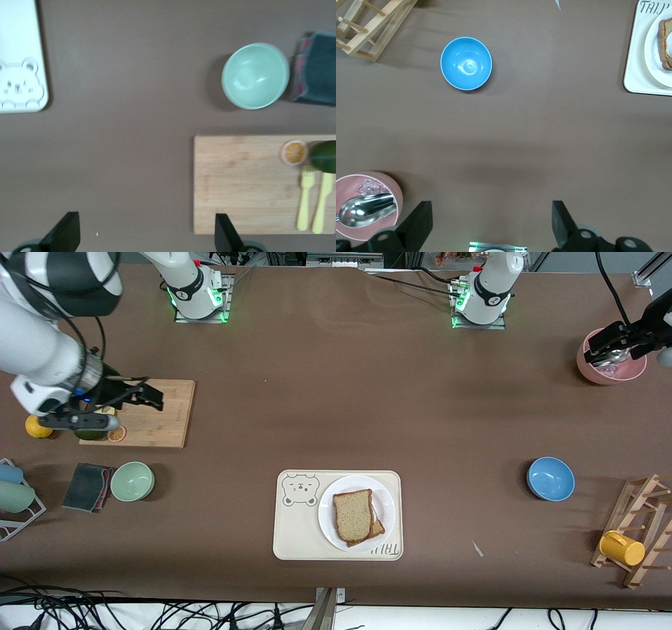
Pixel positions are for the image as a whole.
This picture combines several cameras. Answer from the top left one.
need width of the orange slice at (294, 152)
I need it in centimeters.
5.9
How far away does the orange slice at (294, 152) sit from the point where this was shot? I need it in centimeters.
49.5
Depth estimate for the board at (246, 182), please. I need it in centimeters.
51.7
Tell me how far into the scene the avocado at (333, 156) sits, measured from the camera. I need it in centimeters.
44.1
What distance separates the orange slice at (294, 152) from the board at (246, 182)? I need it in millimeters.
120
